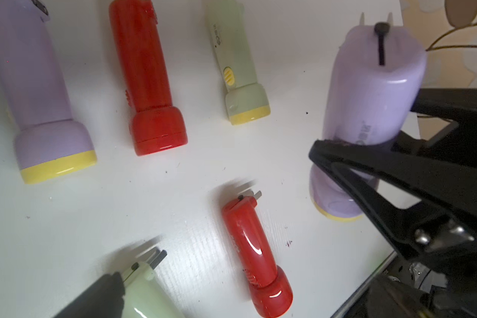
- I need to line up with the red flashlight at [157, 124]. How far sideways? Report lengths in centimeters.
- Left by 7.3 cm.
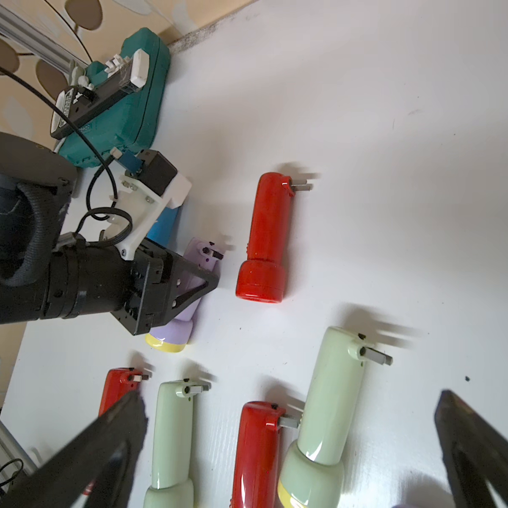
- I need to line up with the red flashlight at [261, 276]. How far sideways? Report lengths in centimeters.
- Left by 2.7 cm.
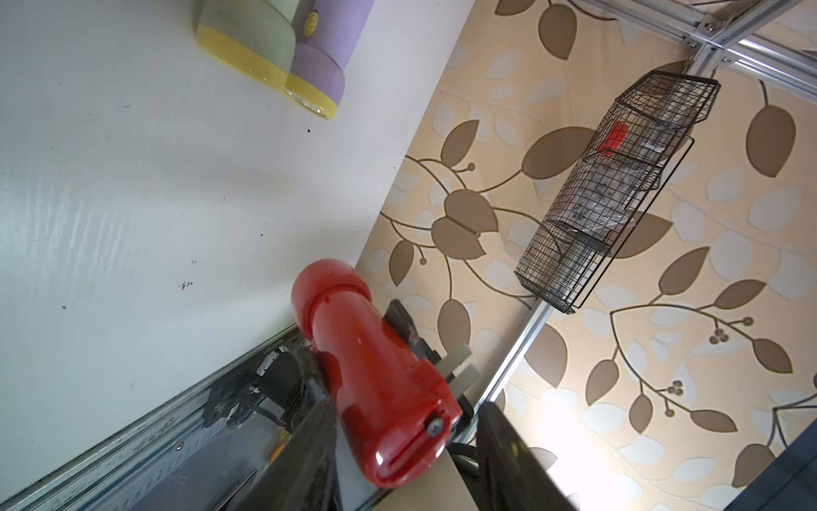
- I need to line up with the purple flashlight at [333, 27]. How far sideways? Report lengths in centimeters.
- Left by 5.4 cm.
